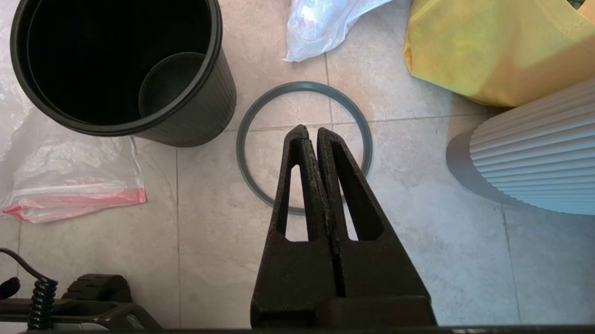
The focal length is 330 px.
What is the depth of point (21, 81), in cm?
39.3
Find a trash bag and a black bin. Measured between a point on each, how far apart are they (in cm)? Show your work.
Trash bag: pixel (48, 173), depth ≈ 57.5 cm
Black bin: pixel (121, 65), depth ≈ 58.1 cm
Gap across the image ≈ 23.3 cm
Depth gap = 58.1 − 57.5 = 0.6 cm
Distance = √(gap across the image² + depth gap²) = √(23.3² + 0.6²) = 23.3 cm
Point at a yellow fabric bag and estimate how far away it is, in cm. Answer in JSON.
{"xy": [504, 46], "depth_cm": 45.9}
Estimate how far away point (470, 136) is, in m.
0.564
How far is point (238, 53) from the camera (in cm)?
66.6
